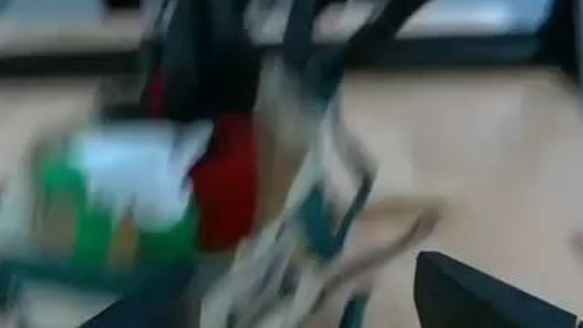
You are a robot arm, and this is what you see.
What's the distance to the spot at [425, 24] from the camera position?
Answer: 69.1cm.
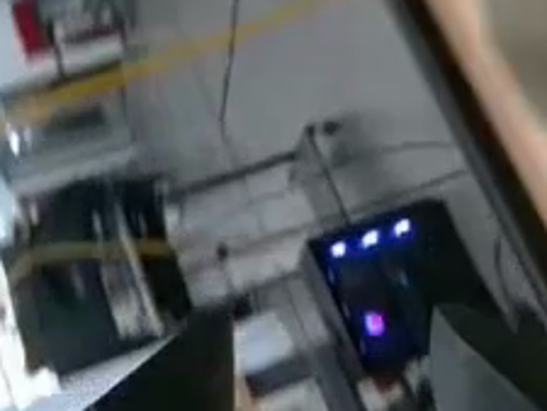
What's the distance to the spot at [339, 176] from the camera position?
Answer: 326.8cm.
